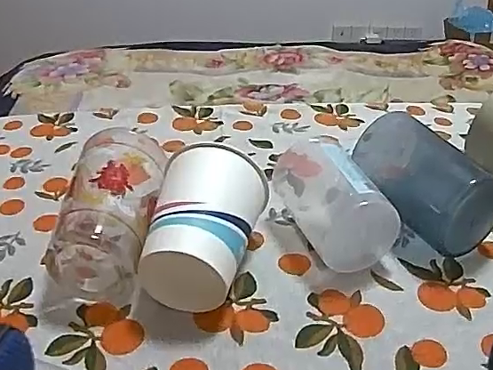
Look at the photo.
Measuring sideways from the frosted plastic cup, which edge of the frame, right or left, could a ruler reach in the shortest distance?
Right
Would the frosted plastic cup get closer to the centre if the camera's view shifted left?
No
